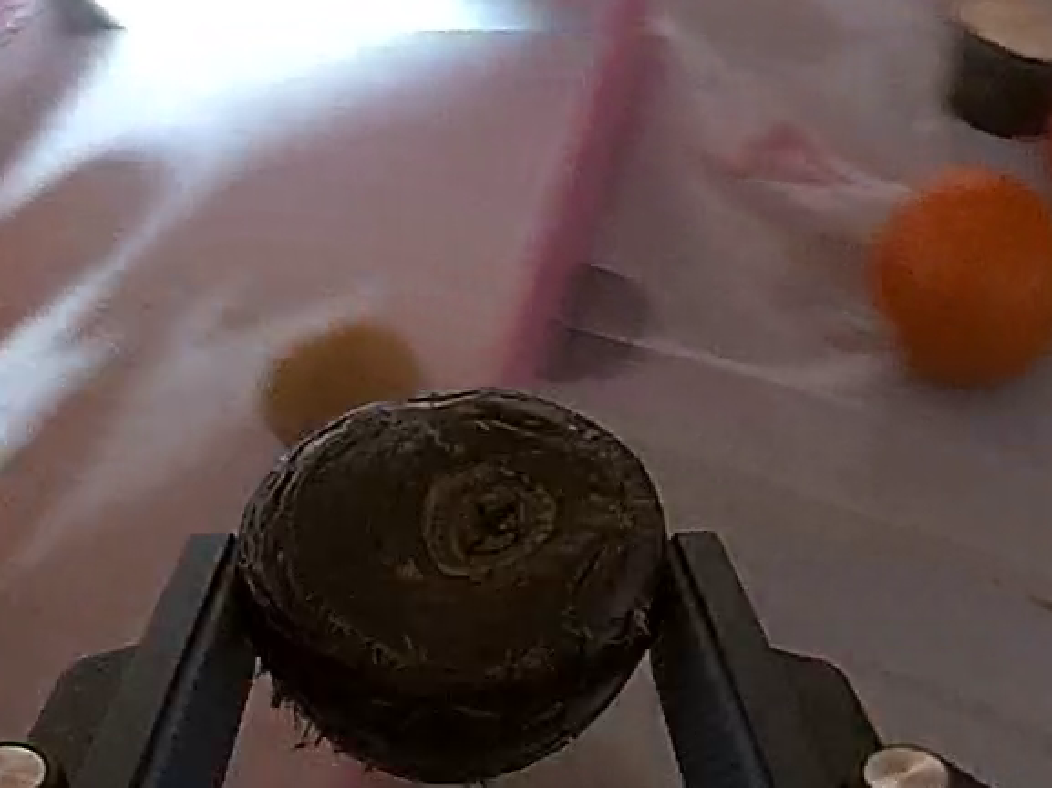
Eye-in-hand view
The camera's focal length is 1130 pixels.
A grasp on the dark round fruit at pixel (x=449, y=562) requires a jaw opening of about 1.6 inches.
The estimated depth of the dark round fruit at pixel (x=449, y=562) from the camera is 4.1 inches.
